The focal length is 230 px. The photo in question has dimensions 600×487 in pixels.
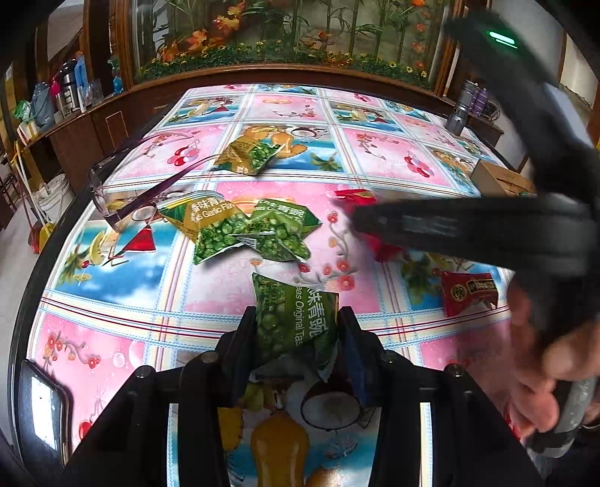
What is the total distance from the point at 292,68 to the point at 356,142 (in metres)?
0.968

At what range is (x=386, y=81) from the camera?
949mm

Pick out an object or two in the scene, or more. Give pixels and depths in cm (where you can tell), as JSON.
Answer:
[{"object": "grey flashlight", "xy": [459, 112], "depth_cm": 37.6}, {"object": "green pea snack packet", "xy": [296, 322], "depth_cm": 9.9}, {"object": "phone", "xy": [41, 408]}, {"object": "red packet", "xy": [469, 292], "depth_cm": 13.3}, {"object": "cardboard box", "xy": [499, 182]}]

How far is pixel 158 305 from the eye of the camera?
126 millimetres

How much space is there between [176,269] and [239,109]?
32.2cm

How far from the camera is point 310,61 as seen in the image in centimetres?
89.6

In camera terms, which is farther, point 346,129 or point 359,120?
point 359,120

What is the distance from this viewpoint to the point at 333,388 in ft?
0.350

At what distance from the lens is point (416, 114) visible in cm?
44.3

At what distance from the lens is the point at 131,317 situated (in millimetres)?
117

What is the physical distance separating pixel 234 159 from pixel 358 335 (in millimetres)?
190

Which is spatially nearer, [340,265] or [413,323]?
[413,323]

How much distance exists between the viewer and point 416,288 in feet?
0.491

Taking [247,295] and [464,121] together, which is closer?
[247,295]

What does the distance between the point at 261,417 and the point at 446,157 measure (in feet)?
1.382

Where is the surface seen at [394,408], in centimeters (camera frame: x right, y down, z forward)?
(2.7, 4.4, 5.0)

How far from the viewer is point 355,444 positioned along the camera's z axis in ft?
0.285

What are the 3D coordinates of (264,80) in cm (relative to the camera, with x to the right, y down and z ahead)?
(-17.6, -85.9, 91.1)
